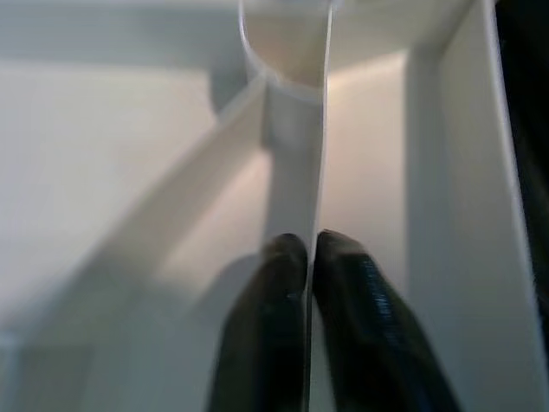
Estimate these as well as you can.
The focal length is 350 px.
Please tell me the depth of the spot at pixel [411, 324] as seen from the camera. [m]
0.063 m

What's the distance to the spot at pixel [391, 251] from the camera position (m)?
0.121 m

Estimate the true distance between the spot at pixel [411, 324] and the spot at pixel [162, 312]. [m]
0.084 m

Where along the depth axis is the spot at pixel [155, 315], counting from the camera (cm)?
11.7 cm

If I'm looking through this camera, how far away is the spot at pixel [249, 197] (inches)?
5.4 in

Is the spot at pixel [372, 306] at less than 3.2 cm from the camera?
no

